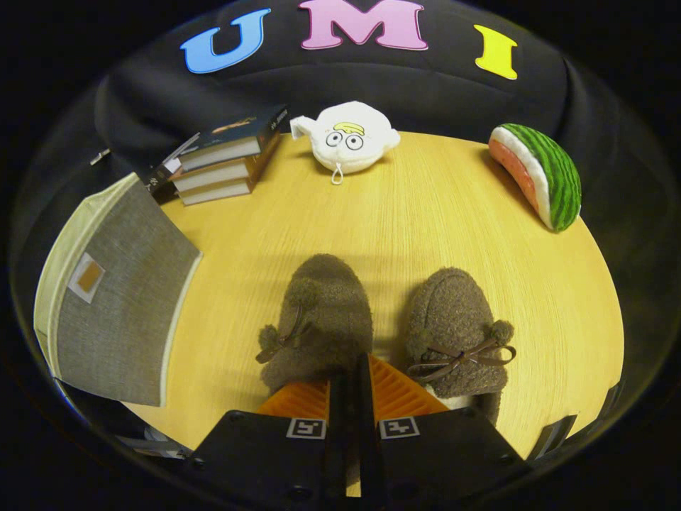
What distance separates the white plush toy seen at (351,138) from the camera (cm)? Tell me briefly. The camera is 33.9 centimeters from the white plush toy seen at (351,138).
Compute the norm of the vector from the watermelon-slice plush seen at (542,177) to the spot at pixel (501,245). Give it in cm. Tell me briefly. Roughly 16.9 centimeters.
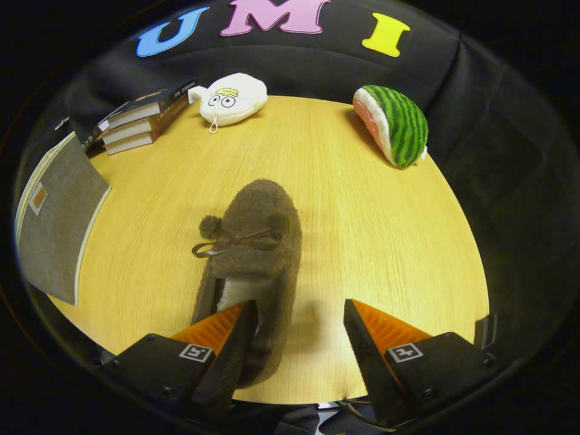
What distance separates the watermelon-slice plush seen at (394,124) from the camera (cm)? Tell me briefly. The camera is 29.6 centimeters from the watermelon-slice plush seen at (394,124).
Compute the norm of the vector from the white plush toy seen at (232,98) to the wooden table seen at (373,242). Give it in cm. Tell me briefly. Roughly 42.2 centimeters.
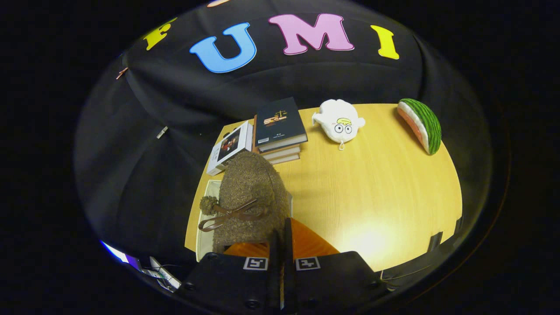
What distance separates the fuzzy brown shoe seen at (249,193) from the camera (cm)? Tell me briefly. The camera is 13.5 centimeters from the fuzzy brown shoe seen at (249,193).
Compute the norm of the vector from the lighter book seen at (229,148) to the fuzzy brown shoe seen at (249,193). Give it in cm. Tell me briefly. Roughly 45.4 centimeters.
